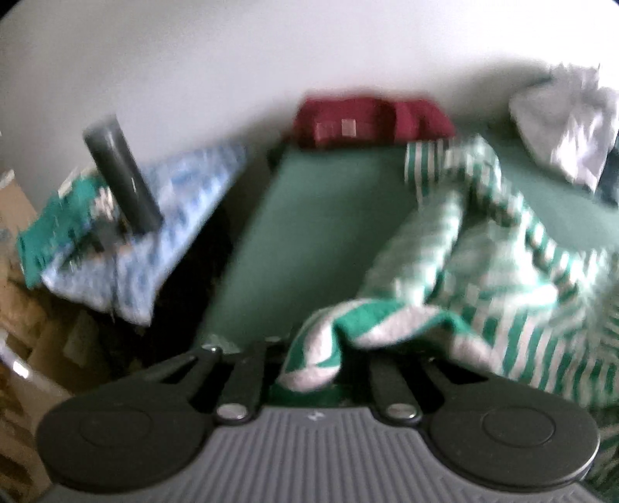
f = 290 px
> I'm trying to figure out if the green-and-white striped shirt at (x=484, y=279) or the blue-patterned cloth at (x=174, y=232) is closer to the camera. Which?
The green-and-white striped shirt.
> I'm trying to figure out if the dark cylinder at (x=124, y=178) or the dark red garment at (x=371, y=120) is closer to the camera. Which?
The dark cylinder.
> I'm trying to figure out if the green table cover at (x=317, y=217) or point (x=544, y=281) is closer to the camera. Which?
Point (x=544, y=281).
> I'm trying to figure out if point (x=347, y=192) or point (x=293, y=82) is closer to the camera. Which?
Point (x=347, y=192).
> I'm trying to figure out if point (x=146, y=125) or point (x=83, y=248) is closer to the camera. Which?
Point (x=83, y=248).
